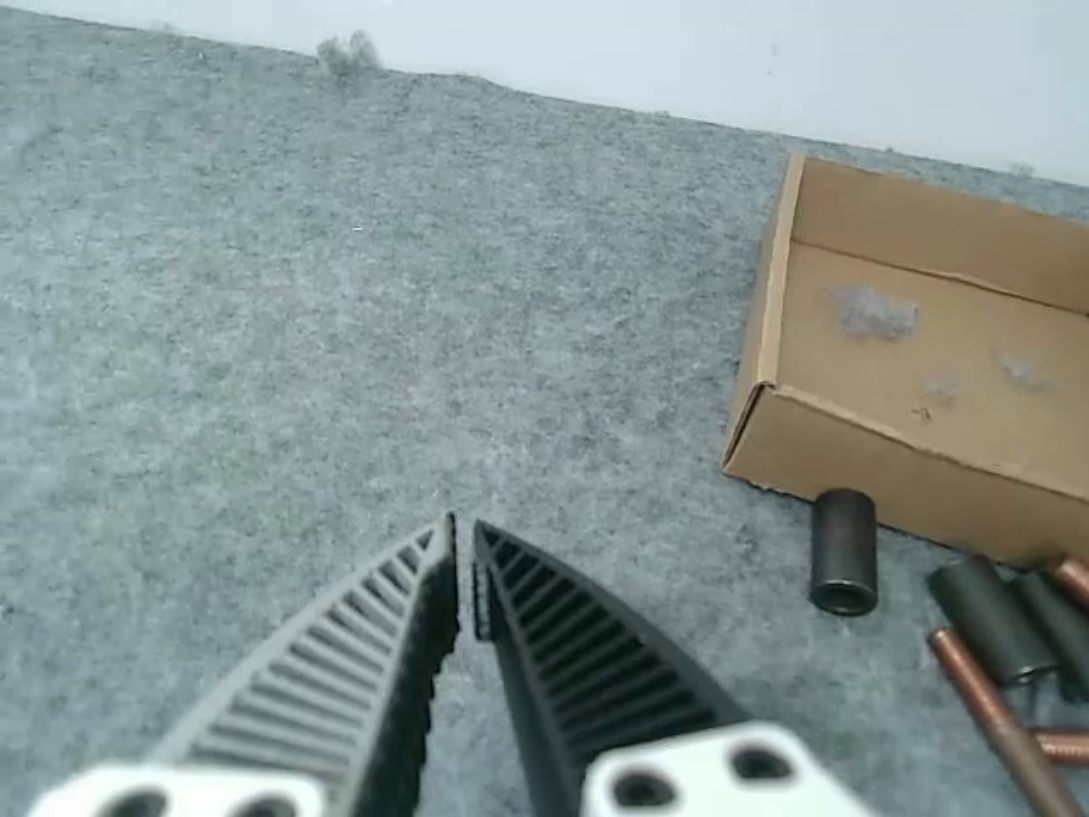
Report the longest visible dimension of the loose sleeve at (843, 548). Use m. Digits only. 0.035
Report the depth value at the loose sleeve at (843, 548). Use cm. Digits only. 20.9
